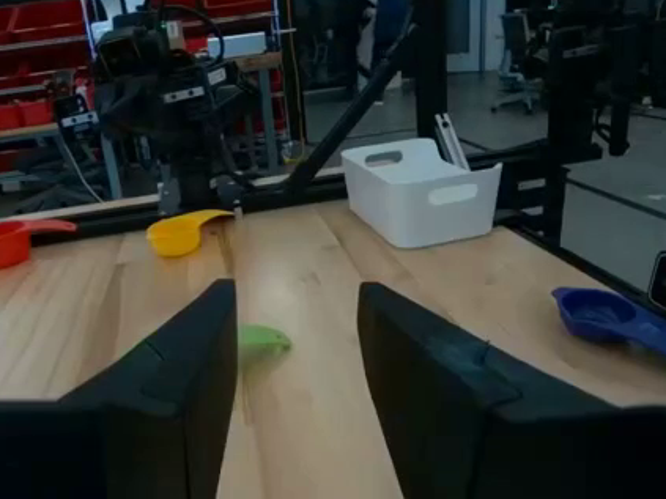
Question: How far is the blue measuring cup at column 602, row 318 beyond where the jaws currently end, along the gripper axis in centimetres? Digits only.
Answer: 24.8

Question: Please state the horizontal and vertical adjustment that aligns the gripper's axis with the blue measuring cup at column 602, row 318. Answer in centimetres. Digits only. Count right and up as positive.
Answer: (25.4, -15.0)

